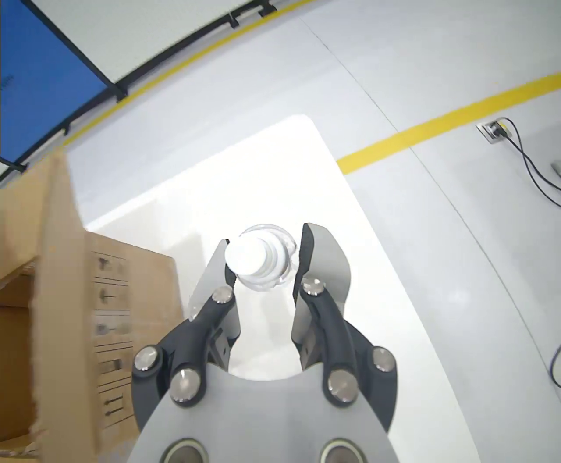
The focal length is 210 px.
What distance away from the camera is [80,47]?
4.703 ft

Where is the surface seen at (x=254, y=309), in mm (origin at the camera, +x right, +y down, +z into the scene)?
(-24, 111, 329)

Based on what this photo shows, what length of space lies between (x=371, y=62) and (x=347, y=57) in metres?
0.157

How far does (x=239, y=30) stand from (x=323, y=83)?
41.30 inches

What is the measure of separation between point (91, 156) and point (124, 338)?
2052mm

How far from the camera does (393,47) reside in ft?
3.784

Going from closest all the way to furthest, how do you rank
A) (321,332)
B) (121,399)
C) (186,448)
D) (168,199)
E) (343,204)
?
(186,448), (321,332), (121,399), (343,204), (168,199)

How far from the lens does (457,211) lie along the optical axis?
2.672 feet

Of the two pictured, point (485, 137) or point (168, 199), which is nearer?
point (168, 199)

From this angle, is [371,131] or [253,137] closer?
[253,137]

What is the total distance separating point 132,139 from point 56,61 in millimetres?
880

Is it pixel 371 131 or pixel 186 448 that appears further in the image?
pixel 371 131

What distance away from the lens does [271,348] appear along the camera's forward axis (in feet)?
1.009

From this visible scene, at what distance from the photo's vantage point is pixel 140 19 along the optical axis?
4.644 ft

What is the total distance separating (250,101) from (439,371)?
1.546 meters

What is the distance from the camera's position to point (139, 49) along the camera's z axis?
1588 millimetres

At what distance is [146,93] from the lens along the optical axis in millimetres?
1712

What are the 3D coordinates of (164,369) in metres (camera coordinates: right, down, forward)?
(-0.035, 0.044, 0.071)

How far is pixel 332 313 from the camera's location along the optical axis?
7.8 cm

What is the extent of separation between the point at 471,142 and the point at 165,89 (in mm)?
2079

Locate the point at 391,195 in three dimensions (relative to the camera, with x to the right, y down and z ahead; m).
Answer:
(0.530, -0.184, 0.905)

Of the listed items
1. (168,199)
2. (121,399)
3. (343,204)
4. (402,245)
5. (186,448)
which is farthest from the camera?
(402,245)

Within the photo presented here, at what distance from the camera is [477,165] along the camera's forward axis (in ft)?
2.760
